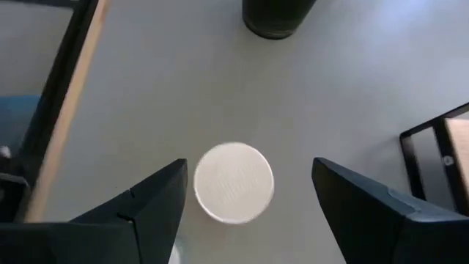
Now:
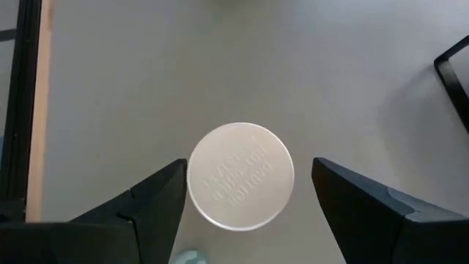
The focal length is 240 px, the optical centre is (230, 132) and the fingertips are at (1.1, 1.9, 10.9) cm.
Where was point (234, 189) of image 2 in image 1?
[227, 191]
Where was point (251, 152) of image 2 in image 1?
[244, 165]
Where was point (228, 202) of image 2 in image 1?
[222, 199]
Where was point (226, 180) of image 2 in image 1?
[223, 184]
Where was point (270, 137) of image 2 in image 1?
[259, 157]
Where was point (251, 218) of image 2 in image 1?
[239, 214]
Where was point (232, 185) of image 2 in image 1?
[227, 188]
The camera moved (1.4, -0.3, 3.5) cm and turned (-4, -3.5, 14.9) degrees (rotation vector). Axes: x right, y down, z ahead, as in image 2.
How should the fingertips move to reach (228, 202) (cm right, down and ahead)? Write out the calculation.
Match in image 1: (222, 199)
Lens distortion: small
Corrected for the turn = (222, 199) rotated by (4, 3.5, -14.9) degrees = (252, 179)
Disparity in x = 252 − 228 = 24 px
Pixels from centre = 252 − 230 = 22 px
Depth = (focal length × move right − pixels from centre × move ahead) / disparity = (240 × 1.4 − 22 × 3.5) / 24 = (336 − 77) / 24 = 259 / 24 = 10.8 cm
Right of the camera = (x − centre x) × depth / focal length = (228 − 230) × 10.8 / 240 = -0.1 cm
Down from the camera = (y − centre y) × depth / focal length = (202 − 132) × 10.8 / 240 = 3.1 cm
From the fingertips = (right, down, depth) − fingertips = (-0.1, 3.1, 10.8) − (1.1, 1.9, 10.9) = (-1.2, 1.2, -0.1) cm
Would closing now pinch that exact spot? maybe
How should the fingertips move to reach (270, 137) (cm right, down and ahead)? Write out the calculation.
Match in image 1: (259, 157)
Lens distortion: small
Corrected for the turn = (259, 157) rotated by (4, 3.5, -14.9) degrees = (277, 130)
Disparity in x = 277 − 270 = 7 px, too small to triangulate
Estimated depth ≈ 10.9 cm
Right of the camera = (x − centre x) × depth / focal length = (270 − 230) × 10.9 / 240 = 1.8 cm
Down from the camera = (y − centre y) × depth / focal length = (137 − 132) × 10.9 / 240 = 0.2 cm
From the fingertips = (right, down, depth) − fingertips = (1.8, 0.2, 10.9) − (1.1, 1.9, 10.9) = (0.7, -1.7, 0.0) cm
Would closing now pinch that exact spot? maybe
